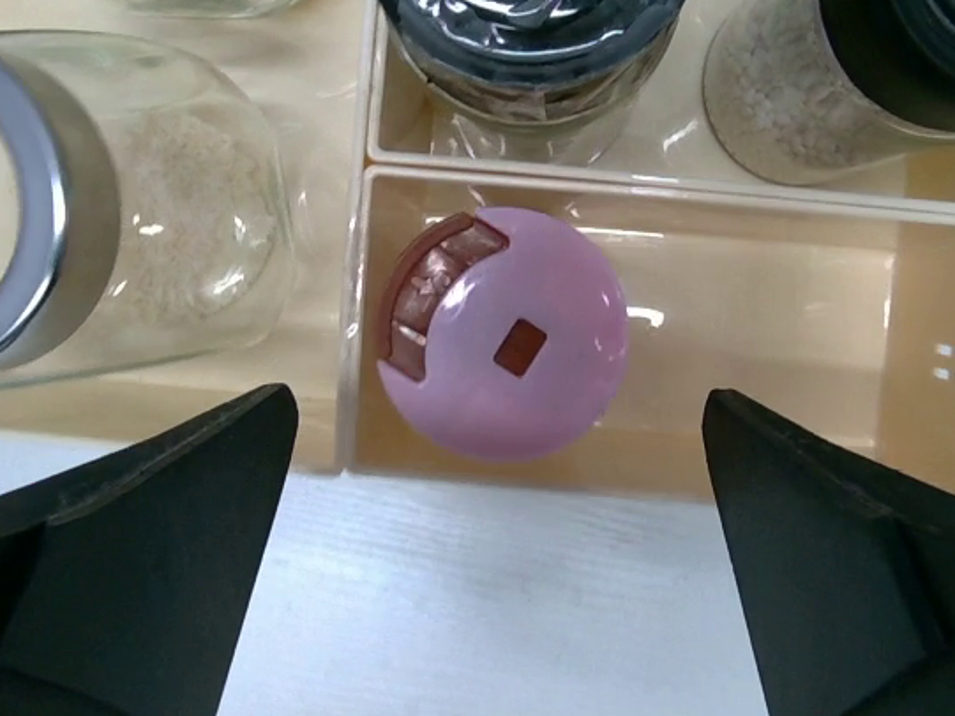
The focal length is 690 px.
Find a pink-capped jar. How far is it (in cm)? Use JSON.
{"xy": [505, 357], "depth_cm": 12.4}
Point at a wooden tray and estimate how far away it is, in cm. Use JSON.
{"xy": [682, 462], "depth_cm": 20.6}
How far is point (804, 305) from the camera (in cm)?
22.8
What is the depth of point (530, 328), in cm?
12.3
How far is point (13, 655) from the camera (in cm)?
7.1
